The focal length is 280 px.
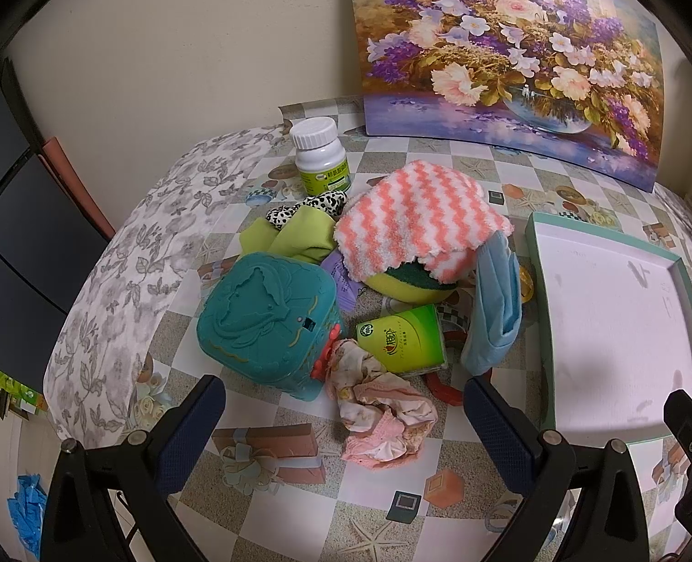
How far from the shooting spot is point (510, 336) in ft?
0.42

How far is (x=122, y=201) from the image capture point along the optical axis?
35.19 inches

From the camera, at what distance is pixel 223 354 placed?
0.490ft

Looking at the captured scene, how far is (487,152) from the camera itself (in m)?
0.36

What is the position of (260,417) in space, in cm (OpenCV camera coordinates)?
(-7.0, 11.1, 20.4)

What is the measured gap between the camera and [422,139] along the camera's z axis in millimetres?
403

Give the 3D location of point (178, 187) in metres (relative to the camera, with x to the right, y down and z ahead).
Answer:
(-0.333, -0.192, 0.469)

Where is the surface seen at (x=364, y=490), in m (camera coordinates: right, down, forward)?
(0.014, 0.149, 0.160)

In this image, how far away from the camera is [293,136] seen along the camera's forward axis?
263 mm

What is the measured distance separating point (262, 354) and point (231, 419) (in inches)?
4.39

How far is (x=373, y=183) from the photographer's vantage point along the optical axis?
35.0 cm

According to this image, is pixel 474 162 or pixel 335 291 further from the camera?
pixel 474 162

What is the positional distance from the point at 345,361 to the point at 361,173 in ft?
0.91

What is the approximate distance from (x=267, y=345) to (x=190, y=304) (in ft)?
0.64

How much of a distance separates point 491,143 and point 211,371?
49.6 cm

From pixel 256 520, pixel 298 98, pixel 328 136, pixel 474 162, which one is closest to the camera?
pixel 256 520

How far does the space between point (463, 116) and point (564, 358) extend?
0.37 m

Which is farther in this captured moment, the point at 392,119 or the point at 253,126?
the point at 253,126

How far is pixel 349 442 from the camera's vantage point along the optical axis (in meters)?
0.16

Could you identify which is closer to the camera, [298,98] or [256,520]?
[256,520]

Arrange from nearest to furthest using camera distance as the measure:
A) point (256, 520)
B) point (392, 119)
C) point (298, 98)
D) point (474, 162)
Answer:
point (256, 520) < point (474, 162) < point (392, 119) < point (298, 98)

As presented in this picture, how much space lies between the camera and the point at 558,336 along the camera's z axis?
19.4cm

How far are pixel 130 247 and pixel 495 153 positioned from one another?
0.63 m
